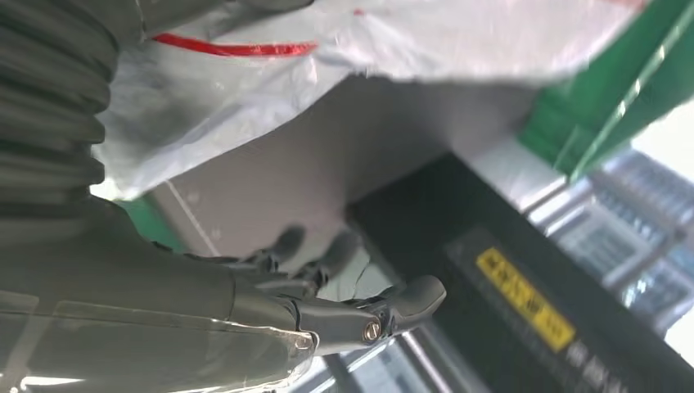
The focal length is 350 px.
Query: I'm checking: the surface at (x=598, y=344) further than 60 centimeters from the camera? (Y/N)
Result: N
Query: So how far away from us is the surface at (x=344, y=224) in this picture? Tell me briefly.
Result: Its depth is about 38.1 centimeters.
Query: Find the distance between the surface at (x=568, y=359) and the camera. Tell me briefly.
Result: Depth: 25.9 centimeters.
